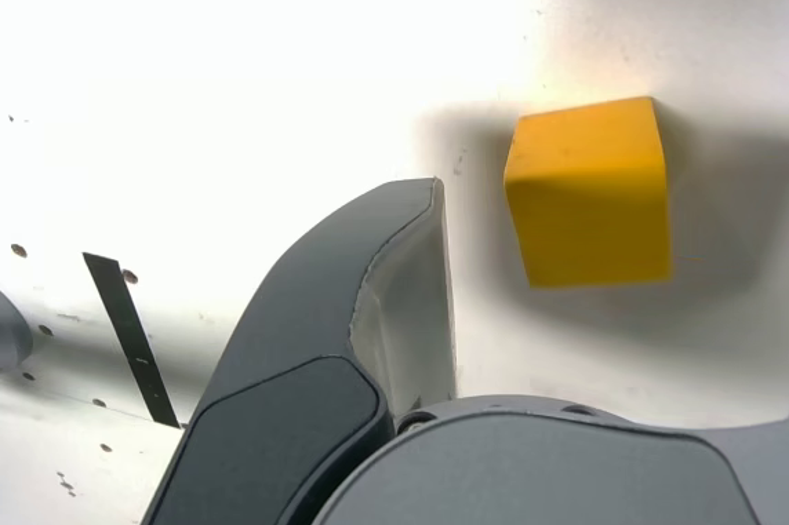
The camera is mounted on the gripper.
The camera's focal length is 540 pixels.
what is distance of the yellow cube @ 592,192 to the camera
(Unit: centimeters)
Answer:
Measured from the camera, the yellow cube @ 592,192 is 13.8 centimeters away.
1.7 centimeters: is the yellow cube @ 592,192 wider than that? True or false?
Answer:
true
